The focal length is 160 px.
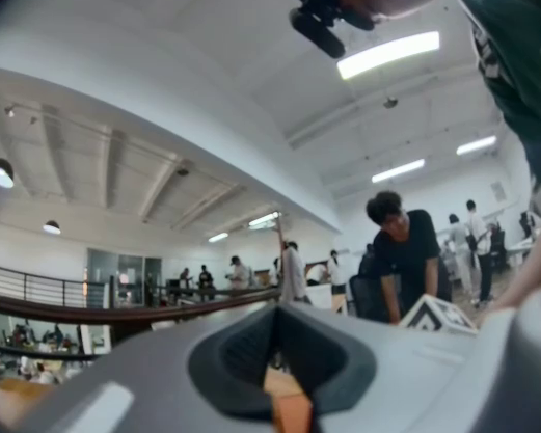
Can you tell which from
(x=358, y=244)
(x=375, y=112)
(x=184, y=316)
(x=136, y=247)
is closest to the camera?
(x=184, y=316)

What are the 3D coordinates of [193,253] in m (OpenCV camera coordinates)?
(-3.171, 1.517, 5.968)

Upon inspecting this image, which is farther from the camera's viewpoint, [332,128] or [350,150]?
[350,150]

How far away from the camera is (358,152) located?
328.8cm

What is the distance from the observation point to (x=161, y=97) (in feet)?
3.174

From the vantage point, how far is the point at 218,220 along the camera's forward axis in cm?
595.4

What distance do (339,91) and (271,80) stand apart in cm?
110.4

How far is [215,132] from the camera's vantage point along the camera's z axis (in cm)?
137.1

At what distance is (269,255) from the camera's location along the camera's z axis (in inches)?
215.60

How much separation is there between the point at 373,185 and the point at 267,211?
351.5cm

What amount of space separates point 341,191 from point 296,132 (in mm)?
2640

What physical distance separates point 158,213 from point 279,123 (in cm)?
525.9

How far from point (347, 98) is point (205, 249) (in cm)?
669.2

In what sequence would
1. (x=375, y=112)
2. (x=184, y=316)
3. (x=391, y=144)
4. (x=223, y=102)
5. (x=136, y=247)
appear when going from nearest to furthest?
(x=184, y=316) < (x=223, y=102) < (x=375, y=112) < (x=391, y=144) < (x=136, y=247)

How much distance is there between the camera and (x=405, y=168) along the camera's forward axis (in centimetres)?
275.2

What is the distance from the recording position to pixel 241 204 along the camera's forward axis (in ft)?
16.294

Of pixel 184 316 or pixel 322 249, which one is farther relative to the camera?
pixel 322 249

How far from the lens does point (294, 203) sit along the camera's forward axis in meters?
2.338

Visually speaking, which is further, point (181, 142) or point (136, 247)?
point (136, 247)

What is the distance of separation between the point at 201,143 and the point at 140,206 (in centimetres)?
532.3

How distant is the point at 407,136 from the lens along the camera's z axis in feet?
8.805

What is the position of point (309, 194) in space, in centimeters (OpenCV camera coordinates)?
(77.3, -43.3, 300.0)

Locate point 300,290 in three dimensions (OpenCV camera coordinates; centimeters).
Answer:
(22.3, 54.8, 107.5)
